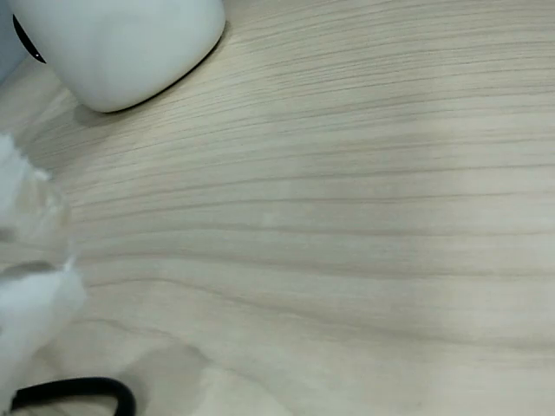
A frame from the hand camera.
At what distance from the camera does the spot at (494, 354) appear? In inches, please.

2.9 inches

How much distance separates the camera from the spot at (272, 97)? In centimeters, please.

13.9 centimeters

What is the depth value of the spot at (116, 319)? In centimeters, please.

11.5 centimeters

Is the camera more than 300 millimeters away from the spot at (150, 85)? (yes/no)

no

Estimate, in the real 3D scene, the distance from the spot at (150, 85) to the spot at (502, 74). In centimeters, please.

11.4 centimeters

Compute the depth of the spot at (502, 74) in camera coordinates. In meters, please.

0.103 meters

